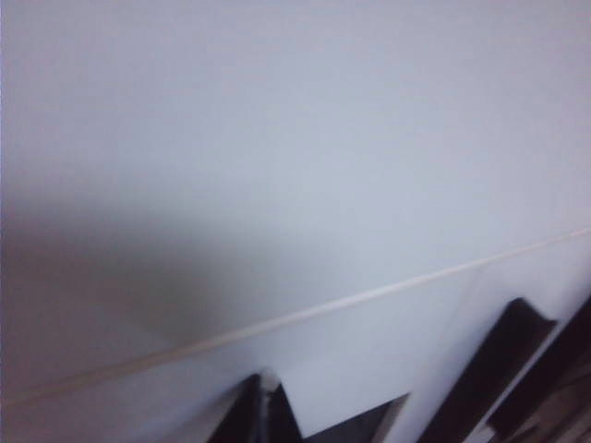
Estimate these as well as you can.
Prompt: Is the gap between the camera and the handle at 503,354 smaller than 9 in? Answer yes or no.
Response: Yes.

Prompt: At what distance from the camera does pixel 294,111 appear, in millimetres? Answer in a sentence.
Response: The z-distance from the camera to pixel 294,111 is 66 mm.

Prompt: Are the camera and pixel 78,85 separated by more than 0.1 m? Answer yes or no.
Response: No.

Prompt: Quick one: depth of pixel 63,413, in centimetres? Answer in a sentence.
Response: The camera sees pixel 63,413 at a depth of 8 cm.

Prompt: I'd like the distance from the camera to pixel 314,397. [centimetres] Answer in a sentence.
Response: From the lens, pixel 314,397 is about 12 cm away.

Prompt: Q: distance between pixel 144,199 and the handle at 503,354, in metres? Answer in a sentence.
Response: A string stretched from pixel 144,199 to the handle at 503,354 would measure 0.16 m.

